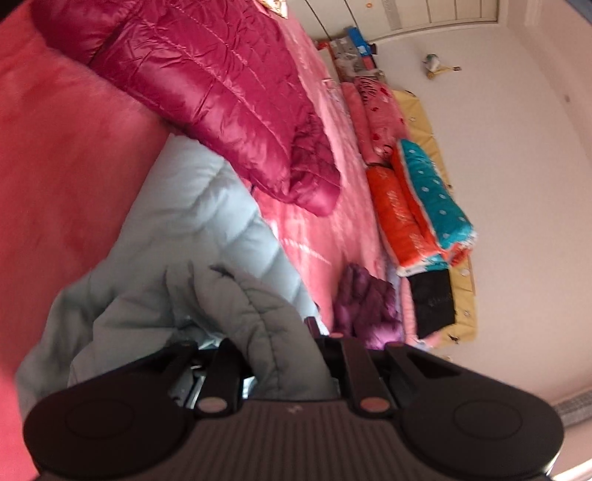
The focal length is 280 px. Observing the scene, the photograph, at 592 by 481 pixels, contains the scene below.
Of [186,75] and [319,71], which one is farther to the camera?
[319,71]

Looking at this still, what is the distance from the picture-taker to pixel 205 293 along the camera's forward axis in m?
0.11

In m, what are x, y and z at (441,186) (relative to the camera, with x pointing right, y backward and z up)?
(0.713, -1.147, 0.352)

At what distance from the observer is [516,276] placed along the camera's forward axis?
135.8cm

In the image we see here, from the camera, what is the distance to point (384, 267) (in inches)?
50.51

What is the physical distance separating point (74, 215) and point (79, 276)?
0.125ft

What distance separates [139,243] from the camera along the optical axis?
0.473 ft

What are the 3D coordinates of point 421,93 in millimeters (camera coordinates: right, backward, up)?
(1004, -1689, 1293)

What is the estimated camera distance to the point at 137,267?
13.3 cm

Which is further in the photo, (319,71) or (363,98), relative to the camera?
(363,98)

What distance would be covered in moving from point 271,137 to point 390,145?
4.008 ft

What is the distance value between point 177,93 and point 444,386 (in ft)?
0.79

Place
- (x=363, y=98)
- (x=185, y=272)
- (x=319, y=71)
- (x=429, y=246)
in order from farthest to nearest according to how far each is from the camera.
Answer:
(x=363, y=98), (x=429, y=246), (x=319, y=71), (x=185, y=272)

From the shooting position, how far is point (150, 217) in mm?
158

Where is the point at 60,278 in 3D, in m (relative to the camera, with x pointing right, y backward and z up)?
(-0.135, -0.118, -0.011)

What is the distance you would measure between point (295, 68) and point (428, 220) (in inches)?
38.20

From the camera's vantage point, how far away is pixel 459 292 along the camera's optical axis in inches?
57.16

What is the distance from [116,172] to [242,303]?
0.15 m

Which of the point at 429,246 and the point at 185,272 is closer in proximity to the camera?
the point at 185,272

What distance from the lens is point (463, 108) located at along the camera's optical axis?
5.084 feet

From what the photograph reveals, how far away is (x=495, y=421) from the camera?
43 mm

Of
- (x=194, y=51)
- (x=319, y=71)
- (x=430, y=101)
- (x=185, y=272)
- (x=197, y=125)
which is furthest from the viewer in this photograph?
(x=430, y=101)

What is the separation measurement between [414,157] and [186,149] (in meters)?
1.29
